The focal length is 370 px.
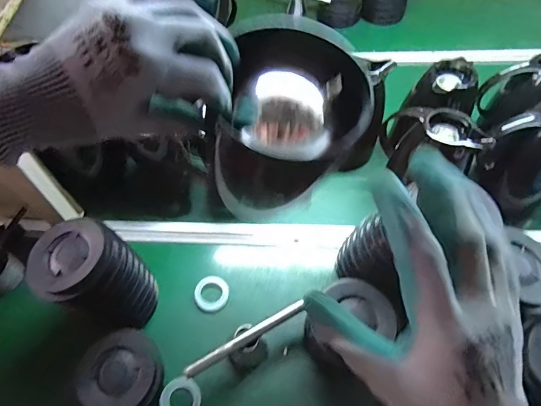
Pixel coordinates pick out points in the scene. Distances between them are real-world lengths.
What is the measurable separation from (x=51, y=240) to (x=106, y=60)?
1.253 ft

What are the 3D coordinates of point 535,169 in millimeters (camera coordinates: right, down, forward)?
(441, -55, 656)

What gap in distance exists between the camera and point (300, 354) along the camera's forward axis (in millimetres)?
582

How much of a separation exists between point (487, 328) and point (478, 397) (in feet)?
0.11

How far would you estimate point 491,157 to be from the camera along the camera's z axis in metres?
0.71

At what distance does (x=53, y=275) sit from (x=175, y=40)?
0.39 m

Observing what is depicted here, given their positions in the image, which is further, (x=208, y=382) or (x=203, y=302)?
(x=203, y=302)

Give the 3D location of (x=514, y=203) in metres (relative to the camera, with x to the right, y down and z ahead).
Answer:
(0.439, 0.000, 0.708)

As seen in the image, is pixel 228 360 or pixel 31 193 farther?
pixel 31 193

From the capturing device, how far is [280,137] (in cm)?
30.8

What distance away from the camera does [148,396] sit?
494 mm

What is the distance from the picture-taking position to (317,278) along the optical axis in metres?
0.66

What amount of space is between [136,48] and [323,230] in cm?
55.4

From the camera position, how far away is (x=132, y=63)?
0.20m

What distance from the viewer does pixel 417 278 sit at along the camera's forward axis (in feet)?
0.67

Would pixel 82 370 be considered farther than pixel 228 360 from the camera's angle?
No

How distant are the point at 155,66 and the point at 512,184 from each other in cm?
68.1

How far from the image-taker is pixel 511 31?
1080mm

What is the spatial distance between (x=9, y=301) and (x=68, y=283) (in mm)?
263

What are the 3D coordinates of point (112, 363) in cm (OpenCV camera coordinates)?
(-22.7, 22.9, 51.1)

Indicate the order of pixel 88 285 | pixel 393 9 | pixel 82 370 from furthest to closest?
pixel 393 9 → pixel 82 370 → pixel 88 285

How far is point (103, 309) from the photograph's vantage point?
50.3 cm

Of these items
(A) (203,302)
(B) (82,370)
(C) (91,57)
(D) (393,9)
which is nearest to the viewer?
(C) (91,57)
